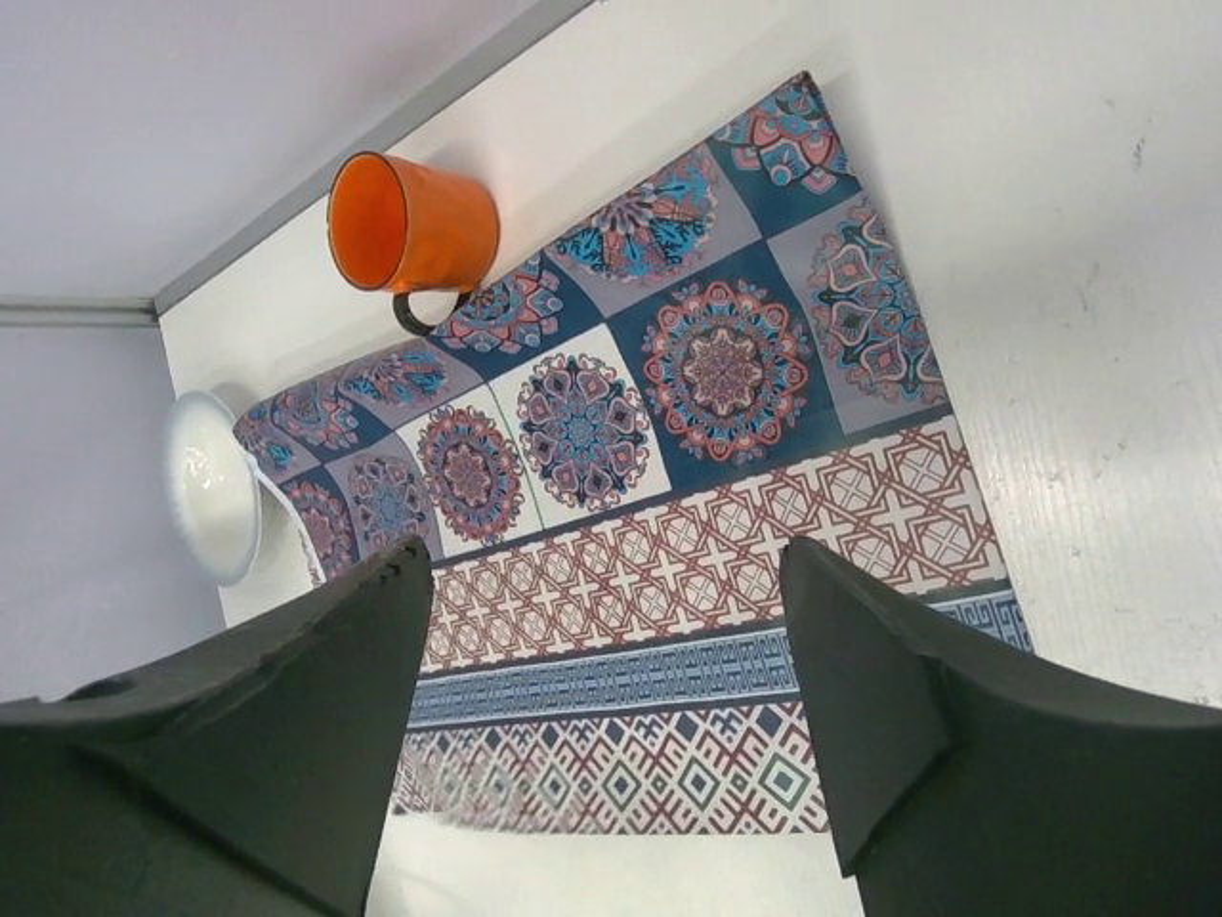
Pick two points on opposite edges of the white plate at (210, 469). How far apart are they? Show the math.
Physical span ≈ 20.5 cm
Edges: (196, 393), (228, 585)
Span in the image = √((228 − 196)² + (585 − 393)²) = 195 px
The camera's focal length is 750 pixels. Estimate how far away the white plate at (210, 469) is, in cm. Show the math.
Depth = focal length × physical span / span in the image = 750 × 20.5 / 195 = 78.8 cm
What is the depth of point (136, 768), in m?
0.06
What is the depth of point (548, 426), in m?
0.52
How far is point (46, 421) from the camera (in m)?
0.84
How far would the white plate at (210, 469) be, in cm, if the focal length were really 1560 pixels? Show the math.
Depth = focal length × physical span / span in the image = 1560 × 20.5 / 195 = 164.0 cm
